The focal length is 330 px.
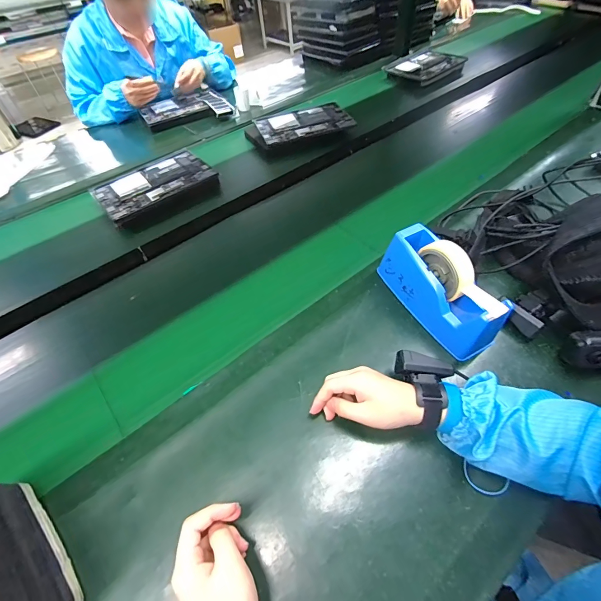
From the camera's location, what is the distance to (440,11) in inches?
60.19

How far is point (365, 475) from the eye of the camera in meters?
0.40

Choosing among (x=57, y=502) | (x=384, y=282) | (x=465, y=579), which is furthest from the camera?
(x=384, y=282)

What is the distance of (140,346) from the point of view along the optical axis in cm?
55.8

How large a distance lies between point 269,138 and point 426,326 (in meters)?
0.65

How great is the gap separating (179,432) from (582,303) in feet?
1.94

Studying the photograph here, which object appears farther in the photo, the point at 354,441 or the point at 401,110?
the point at 401,110

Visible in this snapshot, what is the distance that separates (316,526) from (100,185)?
0.83 meters

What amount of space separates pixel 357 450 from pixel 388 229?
0.40 meters

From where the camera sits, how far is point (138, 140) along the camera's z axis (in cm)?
103.6

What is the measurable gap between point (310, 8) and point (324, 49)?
132 millimetres

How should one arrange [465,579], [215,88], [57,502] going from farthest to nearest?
[215,88] → [57,502] → [465,579]

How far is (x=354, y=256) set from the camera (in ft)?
2.10

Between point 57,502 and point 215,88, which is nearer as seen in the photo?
point 57,502

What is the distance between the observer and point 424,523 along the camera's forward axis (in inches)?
14.59

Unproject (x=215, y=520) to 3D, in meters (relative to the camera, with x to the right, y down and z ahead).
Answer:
(-0.084, 0.216, 0.323)

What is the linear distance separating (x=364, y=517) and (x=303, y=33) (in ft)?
5.16

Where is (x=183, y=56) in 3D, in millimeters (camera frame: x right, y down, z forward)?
(-400, -834, 1126)

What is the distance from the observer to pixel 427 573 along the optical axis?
346 millimetres

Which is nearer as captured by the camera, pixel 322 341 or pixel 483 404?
pixel 483 404

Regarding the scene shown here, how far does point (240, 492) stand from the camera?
1.281 ft

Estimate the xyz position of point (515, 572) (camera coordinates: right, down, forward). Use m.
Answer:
(0.301, 0.380, 0.460)

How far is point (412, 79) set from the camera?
3.599 ft
